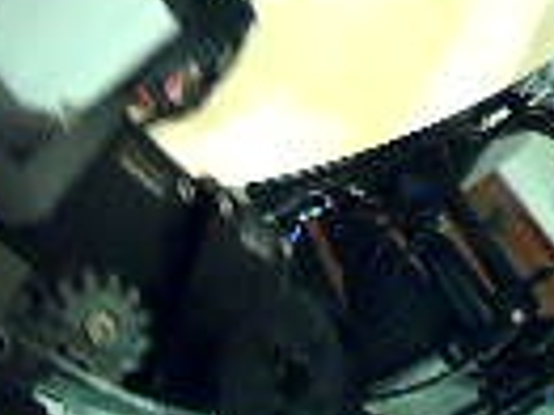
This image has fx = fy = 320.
1. what's the real distance the surface at [441, 19] to the surface at [551, 78]
A: 31 centimeters
B: 57 centimeters
A
2. the depth at the surface at [285, 74]?
A: 2 centimeters
B: 22 centimeters
C: 11 centimeters
D: 5 centimeters
C
3. Which one is farther, camera-wise: the surface at [551, 78] or the surface at [340, 48]?
A: the surface at [340, 48]
B: the surface at [551, 78]
B
4. What's the z-distance of the surface at [518, 61] from the camera?
A: 17 centimeters
B: 28 centimeters
A
5. Where along the depth axis is the surface at [323, 82], counting from the camera?
A: 2 centimeters
B: 1 centimeter
C: 11 centimeters
D: 5 centimeters
C
6. Need depth of the surface at [420, 52] from the camera.
A: 12 centimeters
B: 6 centimeters
A
7. how far away is the surface at [441, 19] from the camera in this shot
A: 16 centimeters
B: 10 centimeters
C: 24 centimeters
D: 36 centimeters
B
